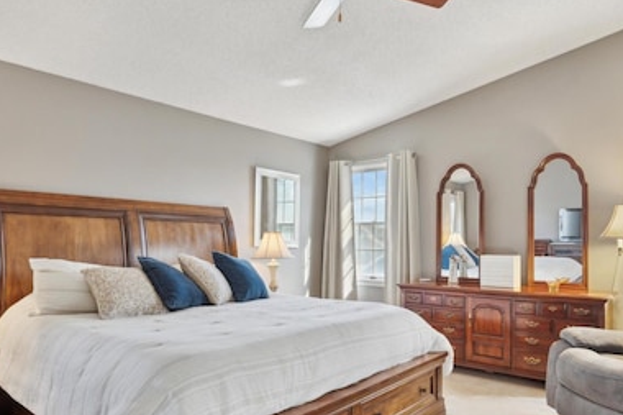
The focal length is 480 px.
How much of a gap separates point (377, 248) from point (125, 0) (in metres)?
3.68

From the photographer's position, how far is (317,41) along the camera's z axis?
148 inches

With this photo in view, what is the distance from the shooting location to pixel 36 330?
8.78 feet

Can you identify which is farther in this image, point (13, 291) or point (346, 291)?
point (346, 291)

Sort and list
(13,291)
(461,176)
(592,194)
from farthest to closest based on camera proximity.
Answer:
(461,176) > (592,194) > (13,291)

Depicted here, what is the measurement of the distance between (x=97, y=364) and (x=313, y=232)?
3955 millimetres

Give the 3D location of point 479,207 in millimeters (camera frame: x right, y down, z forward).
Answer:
(1735, 8, 4882)

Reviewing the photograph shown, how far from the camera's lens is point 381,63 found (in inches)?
164

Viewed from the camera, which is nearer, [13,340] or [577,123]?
[13,340]

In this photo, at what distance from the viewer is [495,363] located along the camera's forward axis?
417cm

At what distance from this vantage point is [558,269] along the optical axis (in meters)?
4.37

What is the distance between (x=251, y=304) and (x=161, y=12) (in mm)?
2031

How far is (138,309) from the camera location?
3009 millimetres

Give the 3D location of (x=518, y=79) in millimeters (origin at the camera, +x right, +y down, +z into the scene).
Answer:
(2045, -1247, 4736)

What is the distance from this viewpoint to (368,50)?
3944 millimetres

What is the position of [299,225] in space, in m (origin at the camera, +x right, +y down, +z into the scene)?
(-0.14, 0.23, 5.69)

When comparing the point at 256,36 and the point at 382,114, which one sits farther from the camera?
the point at 382,114

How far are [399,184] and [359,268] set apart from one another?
3.71 feet

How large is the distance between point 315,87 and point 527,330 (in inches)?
113

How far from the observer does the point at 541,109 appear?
457 cm

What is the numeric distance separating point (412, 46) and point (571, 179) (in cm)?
194

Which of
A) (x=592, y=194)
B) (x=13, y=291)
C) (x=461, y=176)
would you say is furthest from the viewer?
(x=461, y=176)

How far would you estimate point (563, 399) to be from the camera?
9.97 feet
